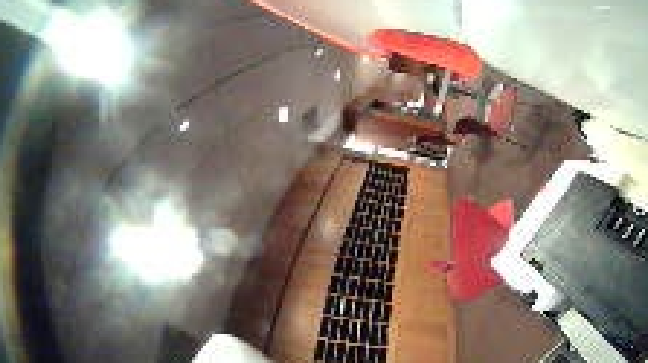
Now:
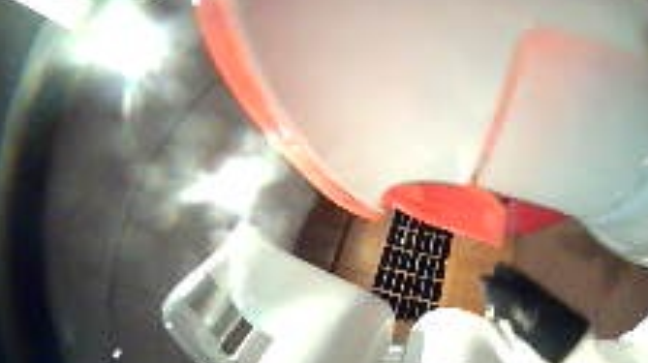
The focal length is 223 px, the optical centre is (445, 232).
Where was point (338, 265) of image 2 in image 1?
[274, 338]
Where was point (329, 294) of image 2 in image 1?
out of view
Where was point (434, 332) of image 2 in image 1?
out of view
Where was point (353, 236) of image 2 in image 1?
[287, 306]
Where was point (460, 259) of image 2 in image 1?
[402, 324]
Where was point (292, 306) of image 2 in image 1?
out of view
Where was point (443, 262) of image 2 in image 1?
[385, 328]
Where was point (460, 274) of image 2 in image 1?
[404, 339]
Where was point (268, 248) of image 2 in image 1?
out of view
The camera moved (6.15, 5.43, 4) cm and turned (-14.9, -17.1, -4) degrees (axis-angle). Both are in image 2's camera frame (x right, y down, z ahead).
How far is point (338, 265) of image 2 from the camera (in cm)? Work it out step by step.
Same point in image 1: (274, 338)
Lens distortion: too large to triangulate
Estimated depth ≈ 272.5 cm
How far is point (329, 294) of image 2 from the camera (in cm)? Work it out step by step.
Same point in image 1: out of view, so can't triangulate
Estimated depth ≈ 18.4 cm
